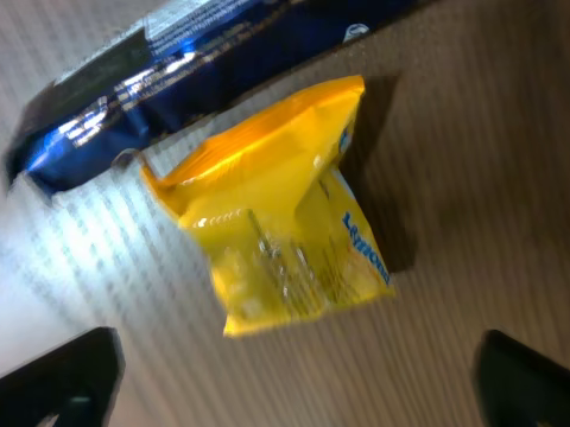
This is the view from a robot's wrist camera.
| end effector tip to the yellow packet at (258, 196) distance | 39 mm |
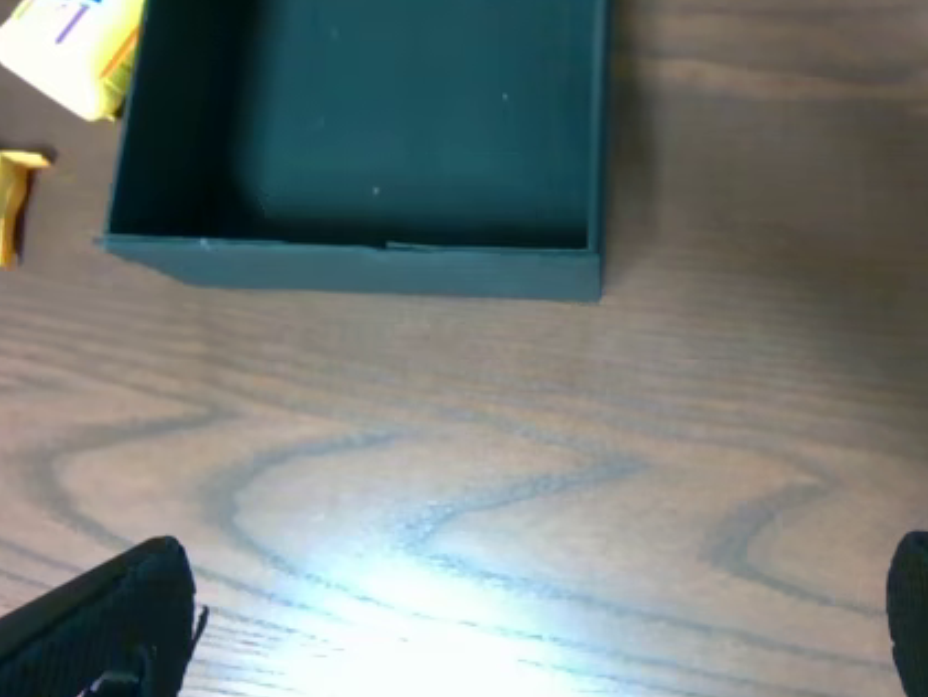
| end effector tip to the container at (362, 153) distance | 307 mm |
